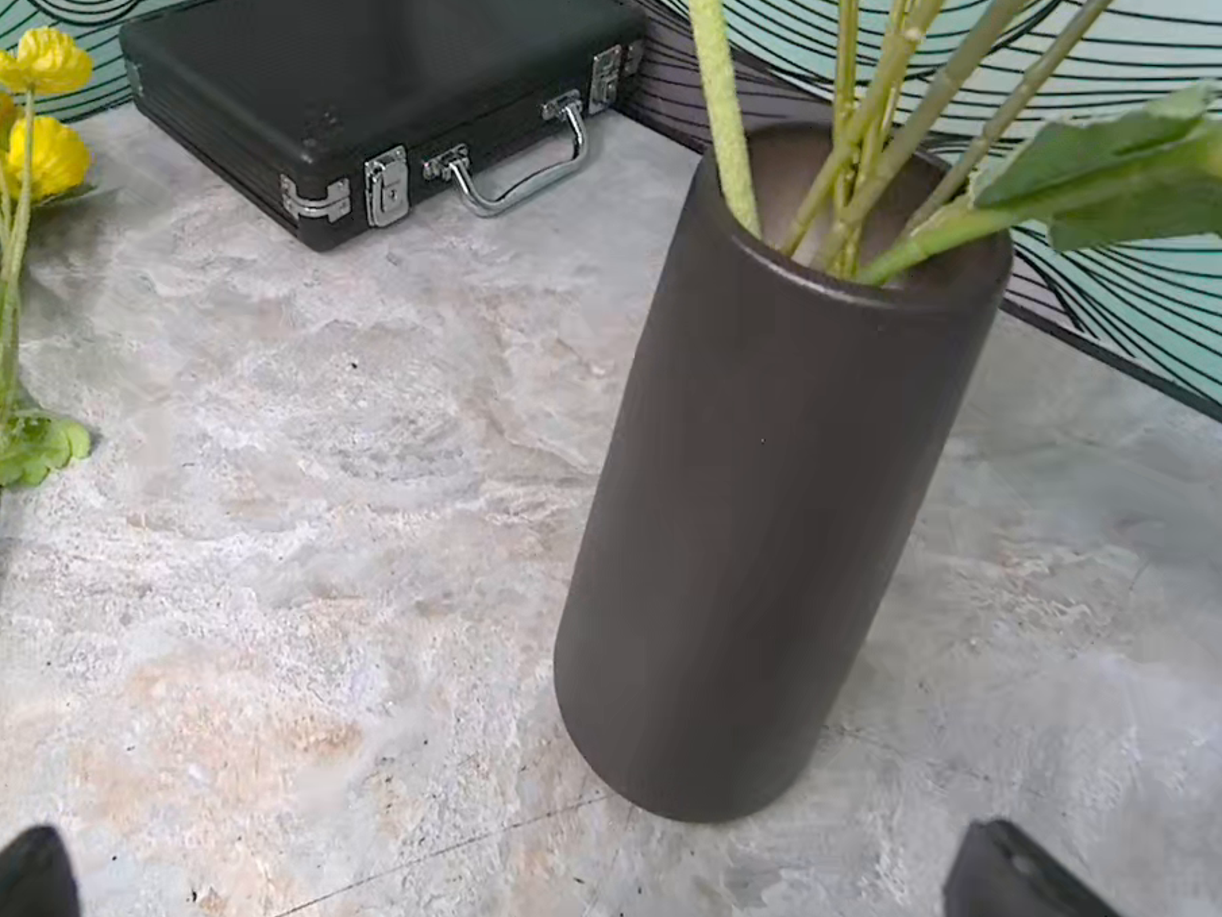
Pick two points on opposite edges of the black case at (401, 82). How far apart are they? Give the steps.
True span ≈ 33.2 cm
Edges: (187, 146), (639, 12)
Apparent span = √((639 - 187)² + (146 - 12)²) = 471 px
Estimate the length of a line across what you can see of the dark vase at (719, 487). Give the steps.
True span ≈ 8.2 cm
Edges: (609, 450), (901, 548)
Apparent span = √((901 - 609)² + (548 - 450)²) = 308 px
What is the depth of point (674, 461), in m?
0.243
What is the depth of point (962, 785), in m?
0.344
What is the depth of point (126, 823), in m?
0.313
